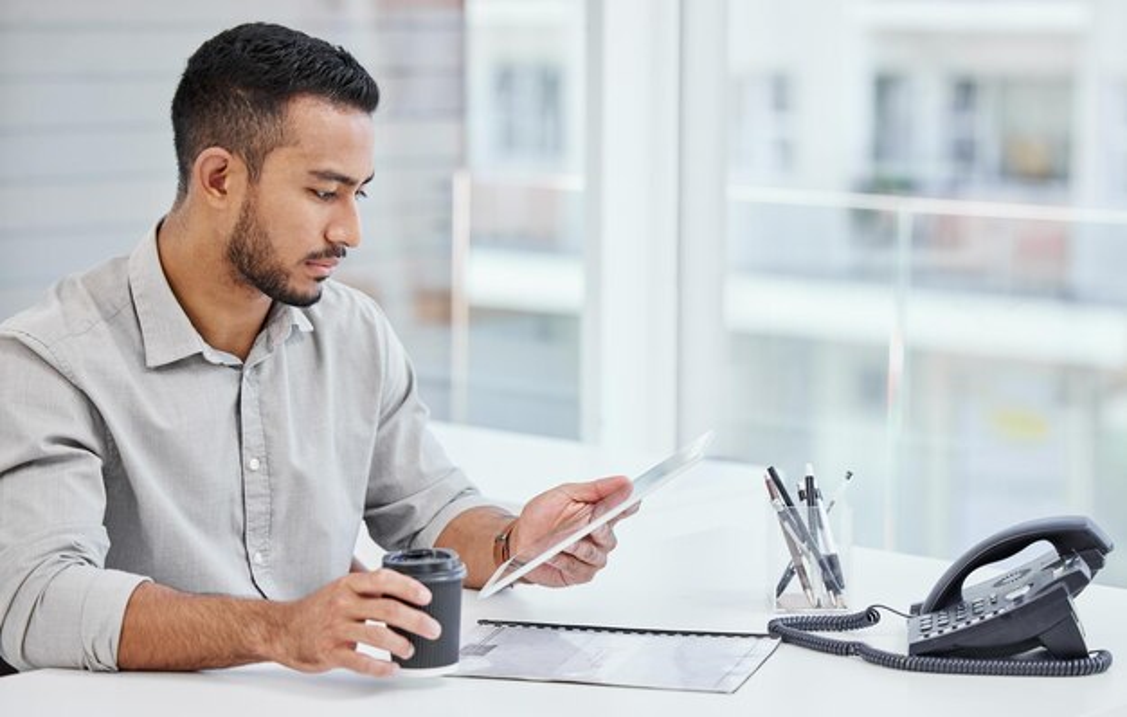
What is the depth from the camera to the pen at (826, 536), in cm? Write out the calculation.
Opposite edges: (811, 468), (834, 606)
Physical span across the view ≈ 14.9 cm
Span in pixels = √((834 - 811)² + (606 - 468)²) = 140 px
Focal length ≈ 1980 px
Distance = focal length × physical span / span in pixels = 1980 × 14.9 / 140 = 210.7 cm
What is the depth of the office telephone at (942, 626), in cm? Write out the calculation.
Opposite edges: (768, 621), (1079, 621)
Physical span across the view ≈ 29.7 cm
Span in pixels = 1079 - 768 = 311 px
Distance = focal length × physical span / span in pixels = 1980 × 29.7 / 311 = 189.1 cm
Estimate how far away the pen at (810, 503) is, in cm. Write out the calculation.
Opposite edges: (811, 465), (811, 536)
Physical span across the view ≈ 7.6 cm
Span in pixels = 536 - 465 = 71 px
Distance = focal length × physical span / span in pixels = 1980 × 7.6 / 71 = 211.9 cm
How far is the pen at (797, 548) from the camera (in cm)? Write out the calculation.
Opposite edges: (777, 469), (788, 609)
Physical span across the view ≈ 14.9 cm
Span in pixels = √((788 - 777)² + (609 - 469)²) = 140 px
Distance = focal length × physical span / span in pixels = 1980 × 14.9 / 140 = 210.7 cm
